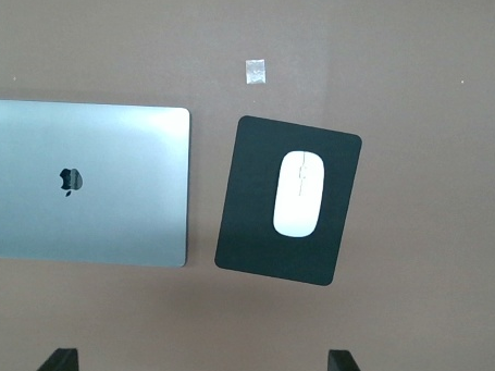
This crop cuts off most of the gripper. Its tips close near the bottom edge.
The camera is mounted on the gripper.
find the forward offset of the white mouse from the fingertips along the gripper's axis
Roughly 15.8 in ahead of the tips.
Quick sanity check: is the silver laptop closer than 40 in to the end effector tips?
yes
Horizontally speaking, is the white mouse right of the tool tip?
yes
